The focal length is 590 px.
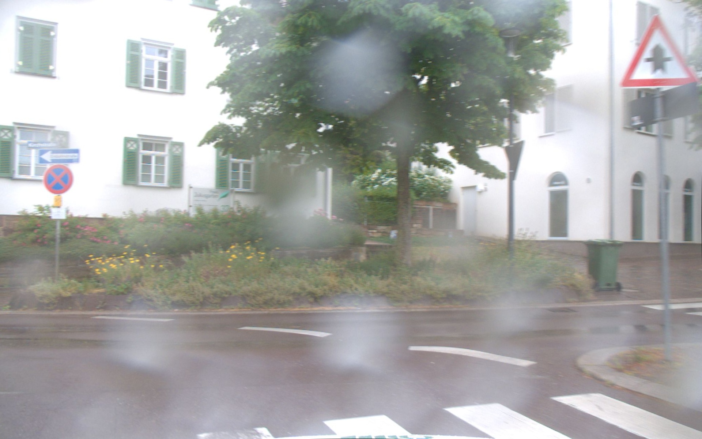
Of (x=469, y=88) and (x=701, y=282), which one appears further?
(x=701, y=282)

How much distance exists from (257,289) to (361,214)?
1198 cm

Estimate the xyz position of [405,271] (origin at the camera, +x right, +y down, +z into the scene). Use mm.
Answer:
(992, 1080, 12078)

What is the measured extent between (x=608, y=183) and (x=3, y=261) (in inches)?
731

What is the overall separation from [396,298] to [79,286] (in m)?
6.01

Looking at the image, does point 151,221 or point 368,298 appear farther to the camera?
point 151,221

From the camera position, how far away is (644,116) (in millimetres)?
22187

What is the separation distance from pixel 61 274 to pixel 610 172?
57.2 feet

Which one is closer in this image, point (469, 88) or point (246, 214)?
point (469, 88)

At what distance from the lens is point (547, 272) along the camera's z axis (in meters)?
11.5

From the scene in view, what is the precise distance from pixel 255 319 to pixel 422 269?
3960mm

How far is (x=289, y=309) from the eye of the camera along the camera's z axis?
1089 centimetres

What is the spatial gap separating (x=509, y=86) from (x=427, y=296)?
13.3 feet

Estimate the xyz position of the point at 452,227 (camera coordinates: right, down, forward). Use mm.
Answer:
(4363, 515, 26822)

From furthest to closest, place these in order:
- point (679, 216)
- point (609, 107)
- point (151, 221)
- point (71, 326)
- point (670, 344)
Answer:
1. point (679, 216)
2. point (609, 107)
3. point (151, 221)
4. point (71, 326)
5. point (670, 344)

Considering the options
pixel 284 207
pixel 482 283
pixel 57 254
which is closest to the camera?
pixel 482 283

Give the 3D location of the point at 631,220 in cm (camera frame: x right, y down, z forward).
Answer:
(992, 15, 2128)

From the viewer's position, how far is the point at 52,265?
13731mm

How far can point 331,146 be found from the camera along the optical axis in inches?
528

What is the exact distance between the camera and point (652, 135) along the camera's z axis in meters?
22.2

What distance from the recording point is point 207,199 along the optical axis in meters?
16.7

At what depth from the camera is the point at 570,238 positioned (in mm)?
21693

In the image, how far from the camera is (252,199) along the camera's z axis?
1860 centimetres
